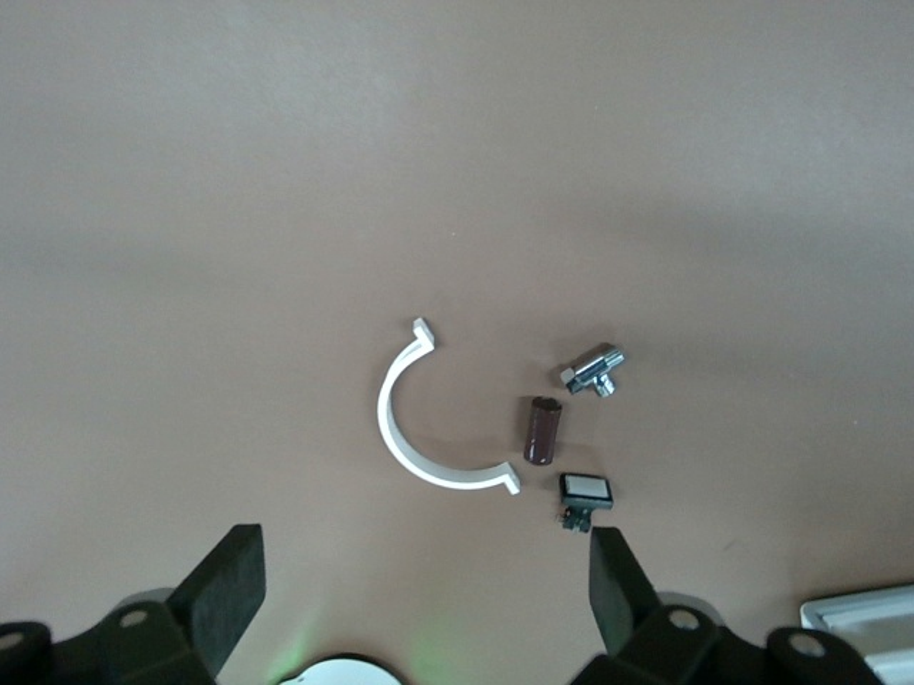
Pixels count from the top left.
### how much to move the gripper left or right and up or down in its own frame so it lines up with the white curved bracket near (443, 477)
left by 1 cm; down by 10 cm

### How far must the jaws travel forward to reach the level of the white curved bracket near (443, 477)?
approx. 38 cm

